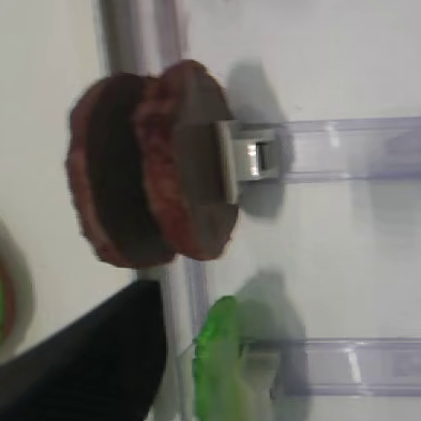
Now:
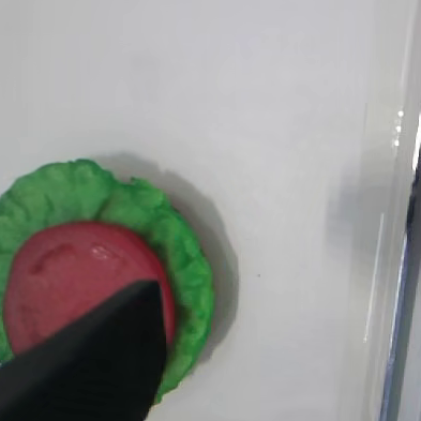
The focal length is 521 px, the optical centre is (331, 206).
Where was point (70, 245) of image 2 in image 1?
out of view
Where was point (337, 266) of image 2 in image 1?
hidden
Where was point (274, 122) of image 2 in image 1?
[26, 144]
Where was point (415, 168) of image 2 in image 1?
hidden
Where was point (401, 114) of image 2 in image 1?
hidden
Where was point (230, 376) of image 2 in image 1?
hidden
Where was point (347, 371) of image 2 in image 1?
hidden
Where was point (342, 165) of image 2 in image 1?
hidden
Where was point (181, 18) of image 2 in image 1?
out of view
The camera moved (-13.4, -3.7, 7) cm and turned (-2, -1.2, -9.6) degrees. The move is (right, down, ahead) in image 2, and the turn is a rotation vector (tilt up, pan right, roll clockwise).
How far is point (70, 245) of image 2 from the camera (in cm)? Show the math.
Match in image 1: out of view, so can't triangulate
Depth by eye ≈ 22.8 cm
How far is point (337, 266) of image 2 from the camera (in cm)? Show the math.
Match in image 1: hidden, so can't triangulate
Depth by eye ≈ 24.3 cm
